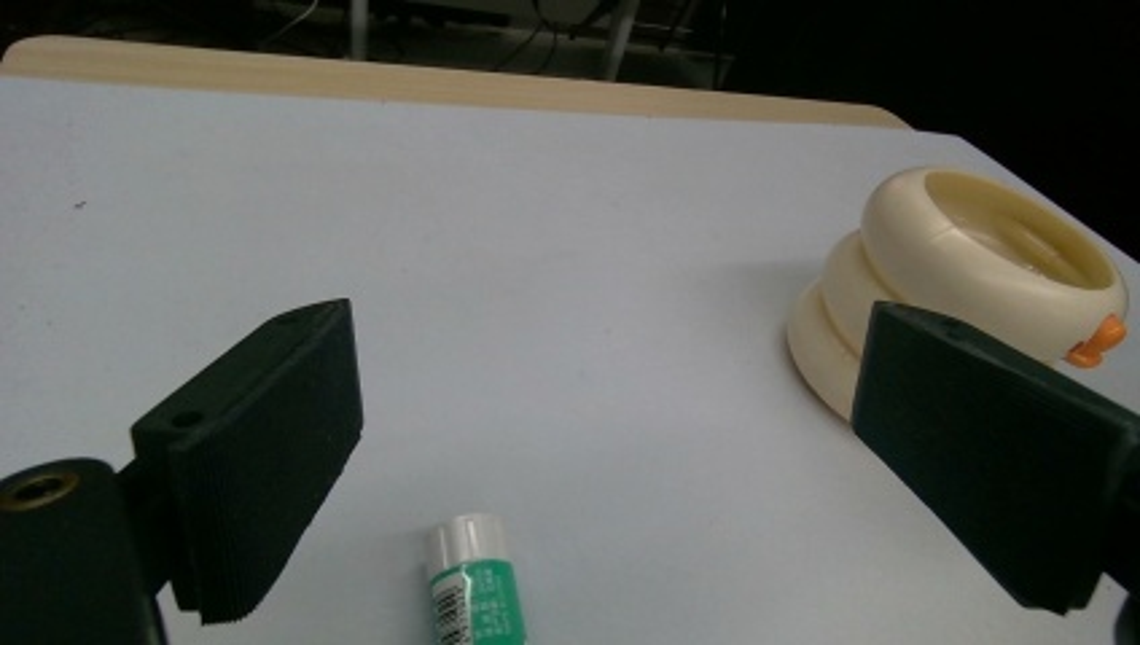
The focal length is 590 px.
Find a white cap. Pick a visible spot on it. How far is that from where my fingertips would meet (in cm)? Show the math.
Where the fingertips would meet: at (619, 361), depth ≈ 11.4 cm
White cap: at (463, 541), depth ≈ 16.6 cm
Forward = object depth − fingertip depth = 16.6 − 11.4 = 5.2 cm
Right of the fingertips ≈ -4.0 cm
Down from the fingertips ≈ 5.5 cm
Total distance = √(forward² + right² + down²) = √(5.2² + (-4.0)² + 5.5²) = 8.6 cm
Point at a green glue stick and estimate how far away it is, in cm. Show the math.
Location: (477, 611)
Edge pixels: (432, 587), (512, 577)
Size in the image = √((512 − 432)² + (587 − 577)²) = 81 px
True size ≈ 2.2 cm
Depth = focal length × true size / size in the image = 590 × 2.2 / 81 = 16.0 cm
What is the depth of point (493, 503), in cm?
20.2
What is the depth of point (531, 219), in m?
0.320
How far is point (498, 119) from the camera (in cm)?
38.6
